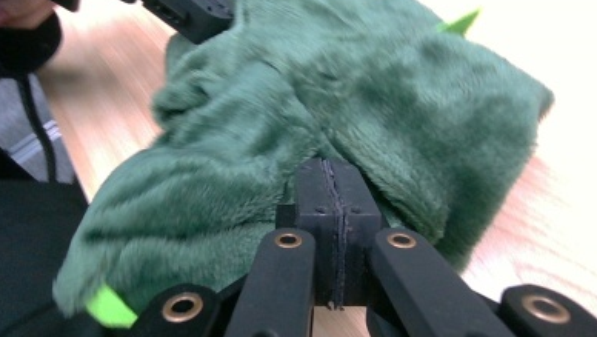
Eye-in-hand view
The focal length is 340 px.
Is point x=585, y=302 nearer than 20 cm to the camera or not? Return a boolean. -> True
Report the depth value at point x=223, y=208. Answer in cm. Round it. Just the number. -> 12
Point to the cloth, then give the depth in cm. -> x=339, y=96, 12 cm
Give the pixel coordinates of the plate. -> No plate visible
